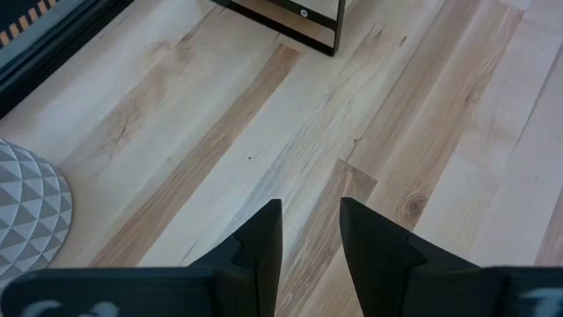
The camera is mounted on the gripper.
| pixel column 141, row 120 compared to pixel column 363, row 199, nearer | pixel column 363, row 199 |
| pixel column 483, row 266 vs pixel column 403, row 33 nearer | pixel column 483, row 266 |
| pixel column 427, row 165 distance from viewpoint | 25.4 centimetres |
| pixel column 283, row 213 observed depth | 24.6 centimetres |
| distance from pixel column 403, row 33 to pixel column 483, row 266 | 24.2 centimetres |
| 3D dist pixel column 186, row 248 to pixel column 283, row 213 | 8.7 centimetres |
| pixel column 186, row 248 depth estimate | 24.0 centimetres |
